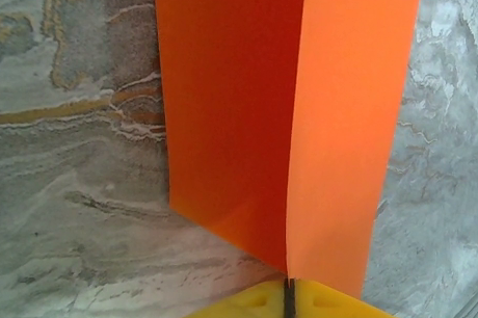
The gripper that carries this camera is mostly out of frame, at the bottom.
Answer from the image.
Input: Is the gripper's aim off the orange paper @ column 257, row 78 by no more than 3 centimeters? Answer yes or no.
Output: No.
